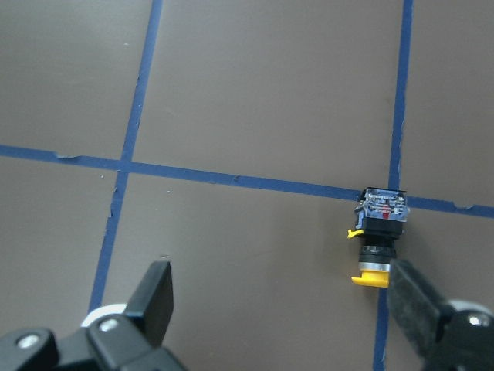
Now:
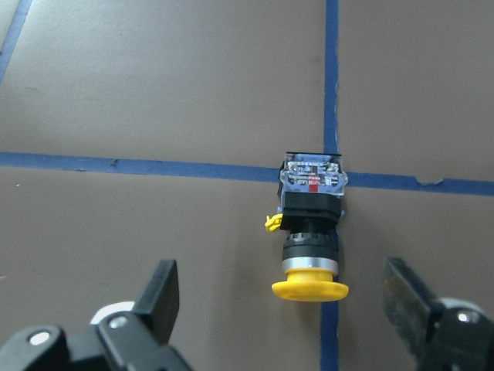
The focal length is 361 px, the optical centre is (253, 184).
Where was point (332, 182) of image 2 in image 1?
[399, 212]
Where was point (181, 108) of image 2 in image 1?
[283, 136]
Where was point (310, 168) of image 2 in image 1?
[384, 201]
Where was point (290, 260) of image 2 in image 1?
[366, 264]
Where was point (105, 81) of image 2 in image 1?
[224, 109]
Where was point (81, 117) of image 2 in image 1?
[208, 139]
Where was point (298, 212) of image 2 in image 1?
[374, 232]
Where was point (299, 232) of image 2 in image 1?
[374, 245]
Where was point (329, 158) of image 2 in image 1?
[398, 193]
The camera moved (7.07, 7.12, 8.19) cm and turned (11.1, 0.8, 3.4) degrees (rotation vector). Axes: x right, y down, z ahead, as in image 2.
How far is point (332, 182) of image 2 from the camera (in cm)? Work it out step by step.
In image 1: (399, 212)
Lens distortion: small
Without the rotation = (399, 212) rotated by (-11.1, -0.8, -3.4) degrees = (401, 275)
Parallax in y = 275 − 182 = 93 px
Pixels from centre = 275 − 184 = 91 px
Depth = (focal length × move down − pixels from centre × move ahead) / parallax = (361 × 7.12 − 91 × 8.19) / 93 = (2570.32 − 745.29) / 93 = 1825.03 / 93 = 19.6 cm
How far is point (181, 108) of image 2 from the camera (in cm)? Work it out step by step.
In image 1: (283, 136)
Lens distortion: small
Without the rotation = (283, 136) rotated by (-11.1, -0.8, -3.4) degrees = (277, 205)
Parallax in y = 205 − 108 = 97 px
Pixels from centre = 205 − 184 = 21 px
Depth = (focal length × move down − pixels from centre × move ahead) / parallax = (361 × 7.12 − 21 × 8.19) / 97 = (2570.32 − 171.99) / 97 = 2398.33 / 97 = 24.7 cm
